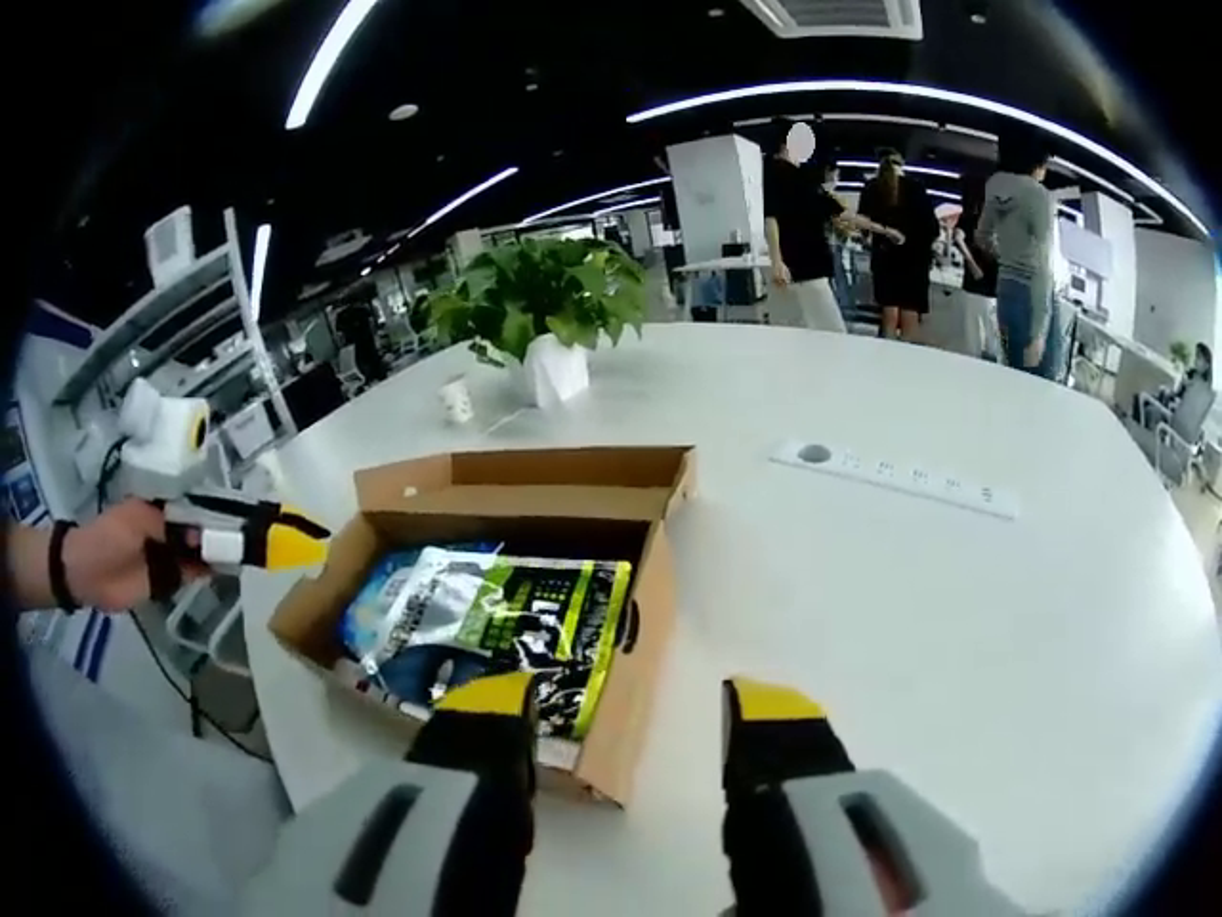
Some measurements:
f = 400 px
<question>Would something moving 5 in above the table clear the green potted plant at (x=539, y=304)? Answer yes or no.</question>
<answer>no</answer>
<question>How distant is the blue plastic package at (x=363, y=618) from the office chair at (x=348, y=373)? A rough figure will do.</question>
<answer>201 in</answer>
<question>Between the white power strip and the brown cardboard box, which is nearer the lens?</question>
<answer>the brown cardboard box</answer>
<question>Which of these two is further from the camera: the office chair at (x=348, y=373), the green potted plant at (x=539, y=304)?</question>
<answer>the office chair</answer>
